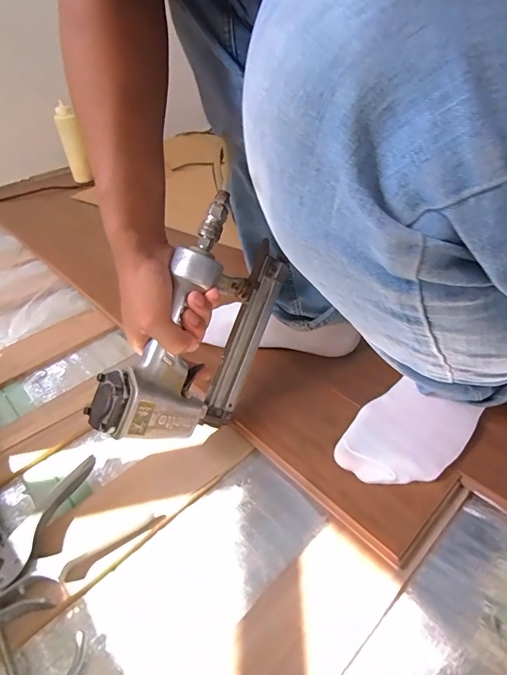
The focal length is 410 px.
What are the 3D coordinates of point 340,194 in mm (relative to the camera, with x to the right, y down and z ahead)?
(32, -53, 151)

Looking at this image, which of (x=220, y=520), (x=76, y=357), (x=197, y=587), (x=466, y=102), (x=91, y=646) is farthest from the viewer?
(x=76, y=357)

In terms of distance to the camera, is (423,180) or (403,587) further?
(403,587)

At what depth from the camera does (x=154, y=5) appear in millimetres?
346

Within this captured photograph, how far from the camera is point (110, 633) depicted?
1.183 ft

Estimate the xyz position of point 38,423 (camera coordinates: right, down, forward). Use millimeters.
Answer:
(-281, 112, 532)

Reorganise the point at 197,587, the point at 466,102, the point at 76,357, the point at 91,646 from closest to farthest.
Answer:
the point at 466,102 < the point at 91,646 < the point at 197,587 < the point at 76,357

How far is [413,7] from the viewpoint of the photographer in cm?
12.0

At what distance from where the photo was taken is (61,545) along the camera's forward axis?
40.4 centimetres

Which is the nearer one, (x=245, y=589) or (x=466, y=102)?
(x=466, y=102)

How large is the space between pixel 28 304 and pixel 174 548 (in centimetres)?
54.0

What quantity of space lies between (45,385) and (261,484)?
0.355 metres

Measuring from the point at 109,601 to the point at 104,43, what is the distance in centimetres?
48.4

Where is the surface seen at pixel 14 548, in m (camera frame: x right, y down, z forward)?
(-0.227, 0.201, 0.386)

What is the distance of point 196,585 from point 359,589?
15.2 centimetres

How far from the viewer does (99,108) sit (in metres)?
0.346

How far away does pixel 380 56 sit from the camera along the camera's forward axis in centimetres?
12.3

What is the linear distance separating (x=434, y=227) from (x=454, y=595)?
369 mm

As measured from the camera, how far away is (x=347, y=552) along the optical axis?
0.396 m

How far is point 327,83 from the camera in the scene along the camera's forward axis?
0.132 meters

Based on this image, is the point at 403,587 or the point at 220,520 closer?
the point at 403,587

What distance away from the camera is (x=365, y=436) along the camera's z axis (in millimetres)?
445

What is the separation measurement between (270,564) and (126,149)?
410 mm
